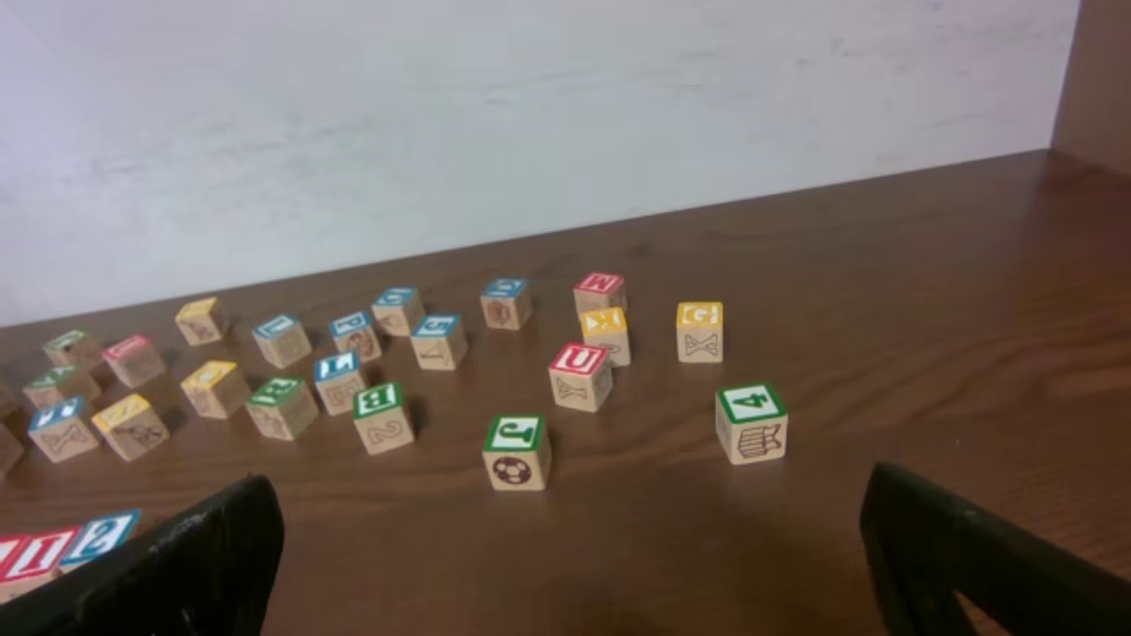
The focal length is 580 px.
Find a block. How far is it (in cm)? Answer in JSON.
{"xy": [751, 416], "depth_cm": 30.2}
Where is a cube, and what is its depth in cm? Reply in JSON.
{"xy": [382, 423], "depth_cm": 35.5}
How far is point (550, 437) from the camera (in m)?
0.355
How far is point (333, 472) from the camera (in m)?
0.356
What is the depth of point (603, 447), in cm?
34.1
